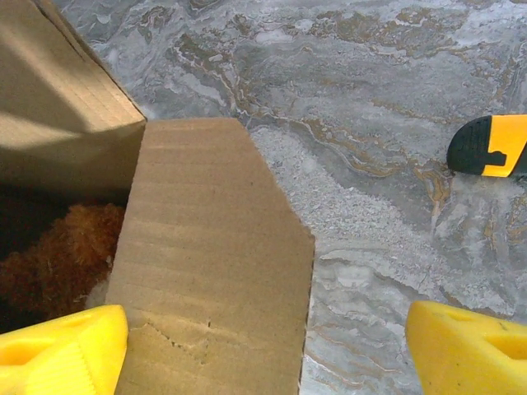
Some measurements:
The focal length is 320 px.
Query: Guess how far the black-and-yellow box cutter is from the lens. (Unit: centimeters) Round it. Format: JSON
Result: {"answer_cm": 20}
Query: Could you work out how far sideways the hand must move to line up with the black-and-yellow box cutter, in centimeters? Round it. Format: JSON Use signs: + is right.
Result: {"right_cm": 14}
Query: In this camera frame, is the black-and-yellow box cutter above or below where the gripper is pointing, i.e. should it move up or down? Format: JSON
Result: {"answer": "up"}
